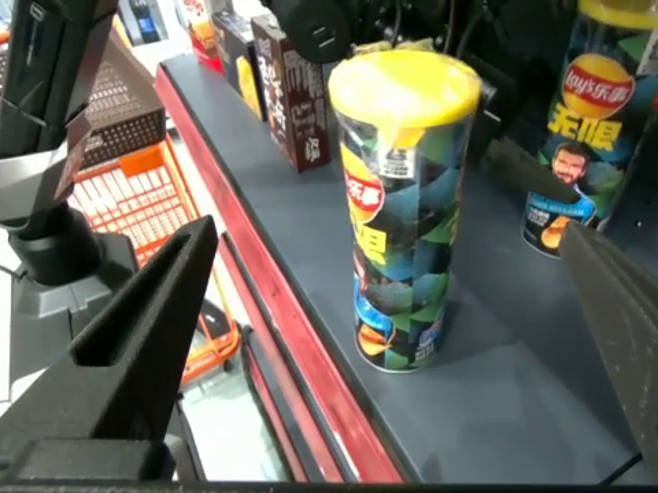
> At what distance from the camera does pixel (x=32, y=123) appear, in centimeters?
42
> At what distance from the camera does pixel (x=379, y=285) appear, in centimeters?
26
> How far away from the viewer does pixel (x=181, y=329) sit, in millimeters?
98
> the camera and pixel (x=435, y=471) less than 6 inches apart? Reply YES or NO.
NO
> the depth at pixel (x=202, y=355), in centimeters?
129
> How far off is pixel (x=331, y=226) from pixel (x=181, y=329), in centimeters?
32
